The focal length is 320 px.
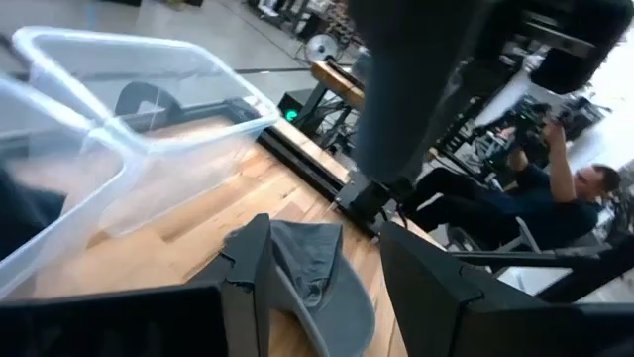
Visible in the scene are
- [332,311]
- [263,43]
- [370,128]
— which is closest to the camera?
[370,128]

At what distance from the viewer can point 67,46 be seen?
333mm

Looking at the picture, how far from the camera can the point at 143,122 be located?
20.26 inches

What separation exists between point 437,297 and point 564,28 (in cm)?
25.9

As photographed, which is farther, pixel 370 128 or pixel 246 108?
pixel 246 108

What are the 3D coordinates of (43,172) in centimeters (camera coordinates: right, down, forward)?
(-31.0, -1.1, 35.6)

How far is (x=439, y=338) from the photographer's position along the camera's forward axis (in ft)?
0.217

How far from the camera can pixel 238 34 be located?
13.384 feet

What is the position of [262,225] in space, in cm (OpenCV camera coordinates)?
(-1.6, 1.3, 9.2)

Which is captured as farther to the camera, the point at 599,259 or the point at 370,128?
the point at 599,259

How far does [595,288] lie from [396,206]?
37.1 centimetres

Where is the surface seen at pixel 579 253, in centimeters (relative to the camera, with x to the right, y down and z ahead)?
(46.1, 12.7, 56.3)

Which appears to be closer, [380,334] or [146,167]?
[146,167]

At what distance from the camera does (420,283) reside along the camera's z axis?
0.073 meters

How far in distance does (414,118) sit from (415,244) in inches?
3.35

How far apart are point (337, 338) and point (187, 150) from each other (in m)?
0.291

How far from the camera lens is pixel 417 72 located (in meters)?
0.140

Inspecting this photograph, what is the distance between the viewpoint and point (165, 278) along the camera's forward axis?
1.166ft

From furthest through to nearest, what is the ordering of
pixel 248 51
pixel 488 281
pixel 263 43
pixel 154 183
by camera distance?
pixel 263 43 > pixel 248 51 > pixel 154 183 > pixel 488 281

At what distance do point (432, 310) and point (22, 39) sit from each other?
0.392m

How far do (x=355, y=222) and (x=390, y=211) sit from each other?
0.108 metres

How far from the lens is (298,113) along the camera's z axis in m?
2.119

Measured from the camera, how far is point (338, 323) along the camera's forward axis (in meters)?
0.423
